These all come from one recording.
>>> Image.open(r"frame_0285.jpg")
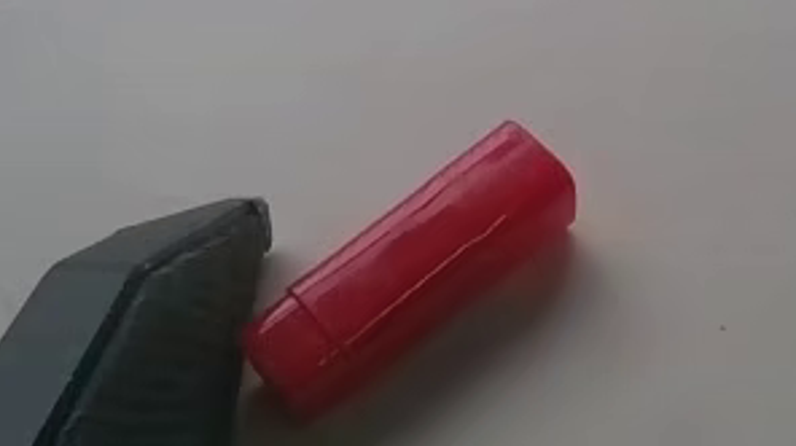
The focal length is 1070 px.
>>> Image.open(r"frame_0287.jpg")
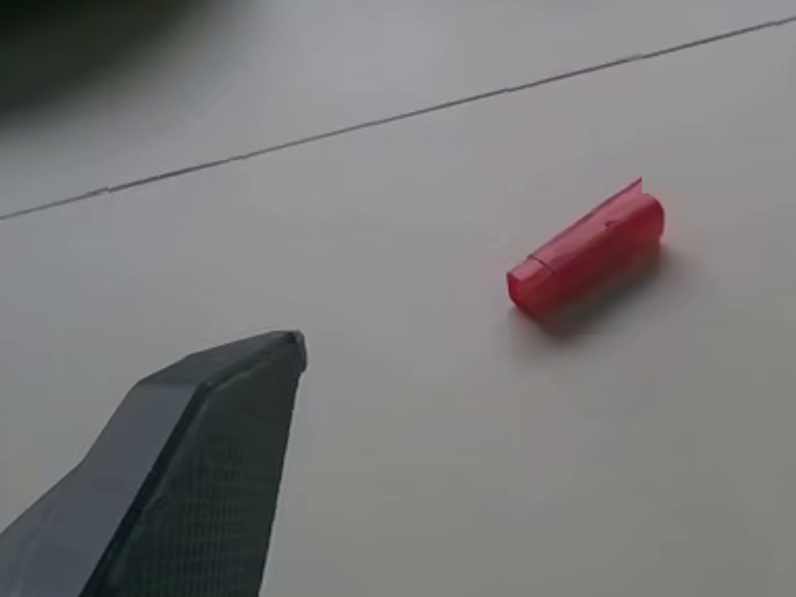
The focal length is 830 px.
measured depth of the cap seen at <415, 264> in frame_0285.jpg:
9.2 centimeters
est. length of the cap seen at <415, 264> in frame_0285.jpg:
3.3 centimeters
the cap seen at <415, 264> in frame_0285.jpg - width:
1.1 centimeters
